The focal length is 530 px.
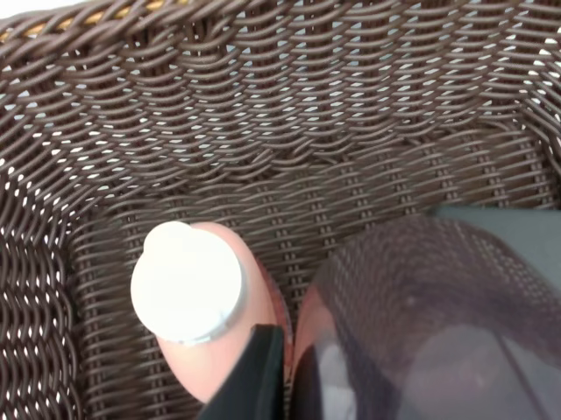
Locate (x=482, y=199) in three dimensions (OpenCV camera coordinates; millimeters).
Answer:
(94, -7, 254)

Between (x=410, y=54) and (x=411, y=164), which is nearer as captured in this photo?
(x=410, y=54)

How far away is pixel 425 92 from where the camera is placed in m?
0.240

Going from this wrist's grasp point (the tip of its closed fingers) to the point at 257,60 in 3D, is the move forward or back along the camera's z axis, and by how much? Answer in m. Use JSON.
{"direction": "forward", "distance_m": 0.082}

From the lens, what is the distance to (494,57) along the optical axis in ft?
0.755

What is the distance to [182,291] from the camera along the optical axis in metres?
0.125

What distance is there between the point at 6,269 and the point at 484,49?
0.214 metres

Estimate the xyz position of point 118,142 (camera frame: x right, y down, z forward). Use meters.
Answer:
(-0.071, -0.031, 0.229)

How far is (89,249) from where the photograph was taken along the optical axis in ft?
0.820

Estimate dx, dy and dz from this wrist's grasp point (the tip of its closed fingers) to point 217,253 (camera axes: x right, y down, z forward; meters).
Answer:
(-0.020, -0.020, 0.005)

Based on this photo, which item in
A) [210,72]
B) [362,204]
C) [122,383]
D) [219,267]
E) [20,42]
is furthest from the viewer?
[362,204]

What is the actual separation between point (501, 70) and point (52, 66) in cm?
18.7

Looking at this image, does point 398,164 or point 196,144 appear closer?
point 196,144

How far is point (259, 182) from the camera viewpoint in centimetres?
25.9

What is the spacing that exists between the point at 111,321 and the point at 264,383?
16.6 cm

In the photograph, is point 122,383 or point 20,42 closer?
point 20,42

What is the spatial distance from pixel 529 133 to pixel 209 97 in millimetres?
154

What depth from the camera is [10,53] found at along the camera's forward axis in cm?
18.2

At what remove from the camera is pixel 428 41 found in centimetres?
21.7

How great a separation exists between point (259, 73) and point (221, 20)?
31 millimetres

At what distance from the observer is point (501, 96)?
0.816ft

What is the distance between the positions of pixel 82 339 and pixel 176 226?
0.437 feet

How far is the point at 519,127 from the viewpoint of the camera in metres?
0.261

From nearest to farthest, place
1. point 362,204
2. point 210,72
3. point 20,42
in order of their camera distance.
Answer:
point 20,42 < point 210,72 < point 362,204

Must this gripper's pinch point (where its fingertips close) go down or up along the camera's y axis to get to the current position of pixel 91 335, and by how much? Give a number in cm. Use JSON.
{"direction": "down", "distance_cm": 2.4}

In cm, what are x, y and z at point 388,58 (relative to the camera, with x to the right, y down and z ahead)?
(4.3, -6.4, 22.0)

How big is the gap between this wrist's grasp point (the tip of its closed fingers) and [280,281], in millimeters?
122
